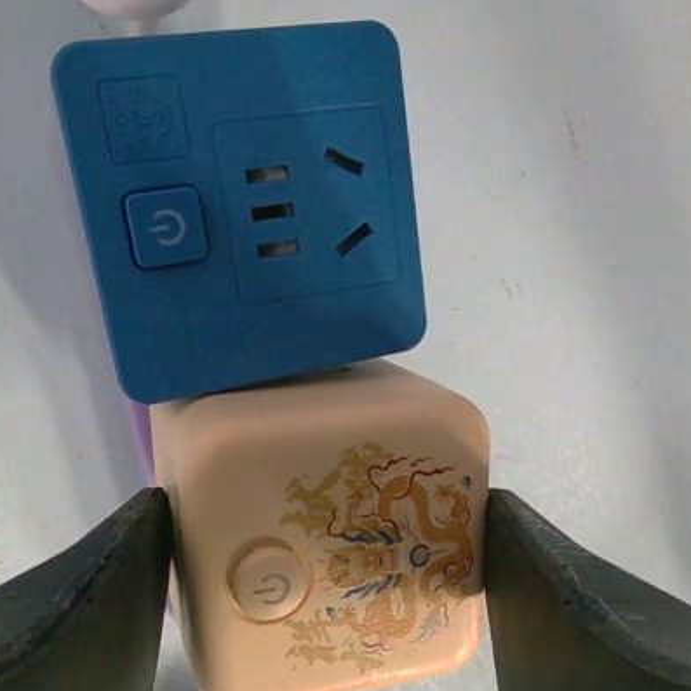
[request] A crop window starts centred on the image; to bring it closer to the blue cube socket @ 237,131, should it slide left or right?
[A] left
[B] right
[reply] [A]
[request] If a printed copy of the photo were rotated by 180 degrees once, where would the blue cube socket @ 237,131 be, right or left?
[A] right
[B] left
[reply] [A]
